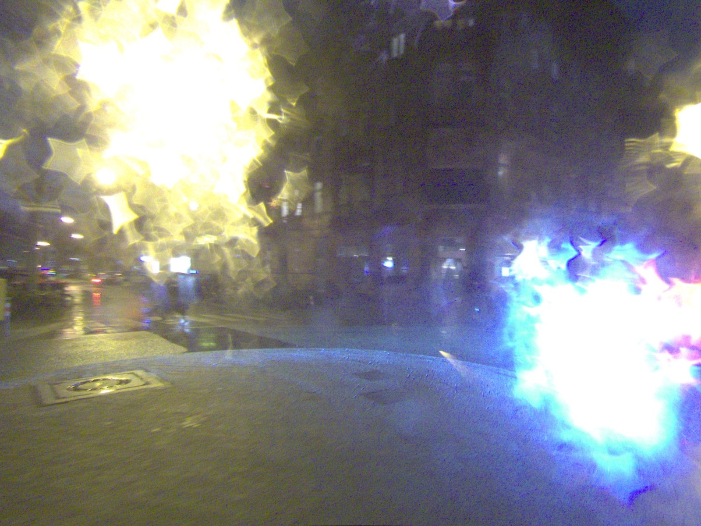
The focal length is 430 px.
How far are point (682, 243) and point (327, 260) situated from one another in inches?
1302

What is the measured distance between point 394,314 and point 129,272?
40.2m

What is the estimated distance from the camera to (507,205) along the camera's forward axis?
841 inches

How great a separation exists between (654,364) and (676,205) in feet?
124

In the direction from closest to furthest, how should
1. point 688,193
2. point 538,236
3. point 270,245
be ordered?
1. point 538,236
2. point 270,245
3. point 688,193

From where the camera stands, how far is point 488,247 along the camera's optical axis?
67.5 feet

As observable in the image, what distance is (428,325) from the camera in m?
12.5

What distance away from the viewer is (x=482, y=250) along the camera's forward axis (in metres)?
20.3

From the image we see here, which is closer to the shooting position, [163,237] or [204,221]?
[204,221]

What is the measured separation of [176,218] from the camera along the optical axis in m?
54.2

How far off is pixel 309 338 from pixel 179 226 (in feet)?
159

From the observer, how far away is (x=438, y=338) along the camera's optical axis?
9.77 metres

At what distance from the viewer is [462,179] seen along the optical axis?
1974cm

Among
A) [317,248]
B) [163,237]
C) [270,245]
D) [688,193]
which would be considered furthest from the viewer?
[163,237]

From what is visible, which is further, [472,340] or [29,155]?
[29,155]

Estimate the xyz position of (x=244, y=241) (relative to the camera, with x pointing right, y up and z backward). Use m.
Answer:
(-9.10, 1.74, -37.34)

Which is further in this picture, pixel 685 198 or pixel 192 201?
pixel 192 201

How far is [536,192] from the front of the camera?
77.5 ft

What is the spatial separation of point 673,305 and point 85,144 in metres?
18.9

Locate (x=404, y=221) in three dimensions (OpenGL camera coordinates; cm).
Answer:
(269, 202, -2162)

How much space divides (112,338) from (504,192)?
59.8 feet

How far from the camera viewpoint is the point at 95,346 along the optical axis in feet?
28.4

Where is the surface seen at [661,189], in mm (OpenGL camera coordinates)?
(24760, 5643, -33853)
